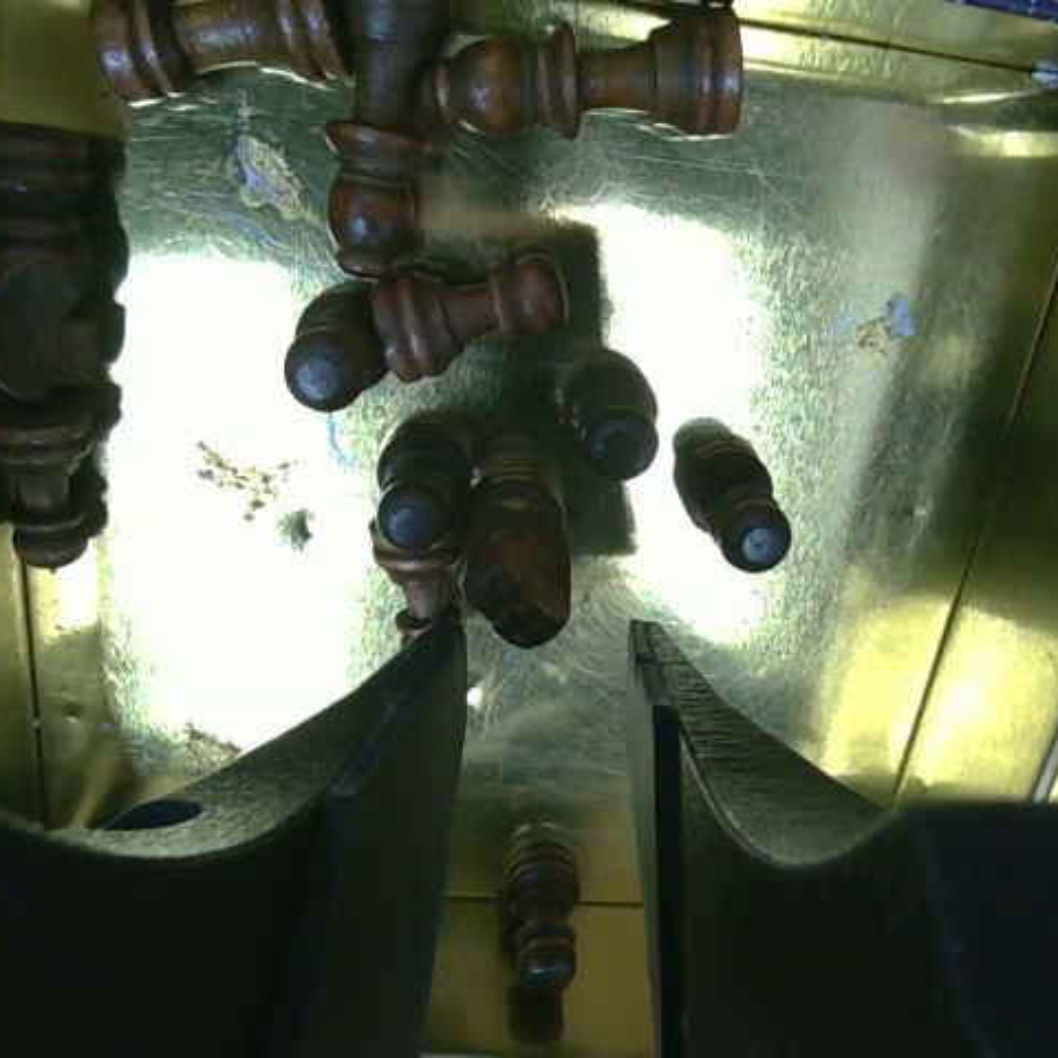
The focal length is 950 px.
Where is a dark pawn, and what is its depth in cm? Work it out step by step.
Pixel: (724, 483)
Endpoints: (691, 515), (768, 477)
Apparent size = √((768 - 691)² + (515 - 477)²) = 86 px
True size ≈ 1.4 cm
Depth = focal length × true size / apparent size = 950 × 1.4 / 86 = 15.5 cm
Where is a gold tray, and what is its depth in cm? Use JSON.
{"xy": [957, 281], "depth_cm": 15.8}
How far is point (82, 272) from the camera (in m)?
0.136
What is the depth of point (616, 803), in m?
0.195
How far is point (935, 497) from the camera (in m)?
0.173
